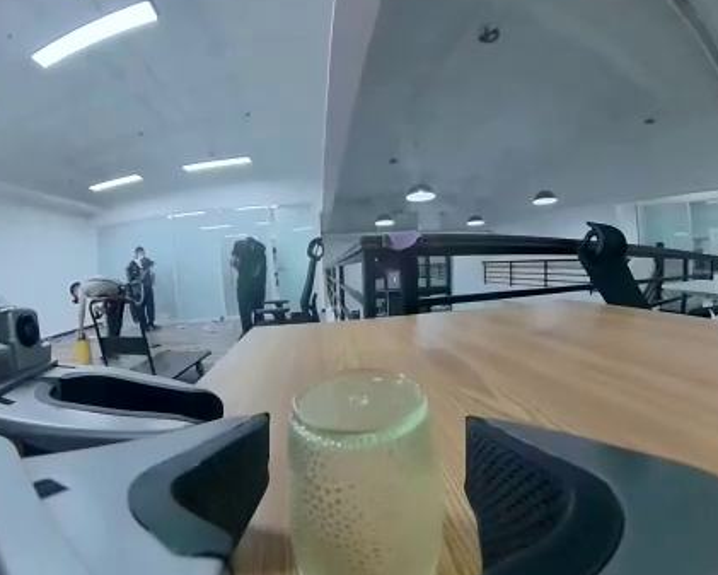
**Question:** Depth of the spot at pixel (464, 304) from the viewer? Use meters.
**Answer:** About 1.032 meters

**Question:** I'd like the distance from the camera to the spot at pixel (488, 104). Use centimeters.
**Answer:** About 316.4 centimeters

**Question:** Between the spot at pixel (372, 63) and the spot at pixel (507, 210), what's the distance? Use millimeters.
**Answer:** About 5267 millimeters

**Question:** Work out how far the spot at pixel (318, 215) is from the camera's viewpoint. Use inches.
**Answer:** About 217.1 inches

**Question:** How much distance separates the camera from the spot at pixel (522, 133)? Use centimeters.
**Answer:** About 374.0 centimeters

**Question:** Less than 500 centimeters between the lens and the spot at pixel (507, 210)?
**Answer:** Nope

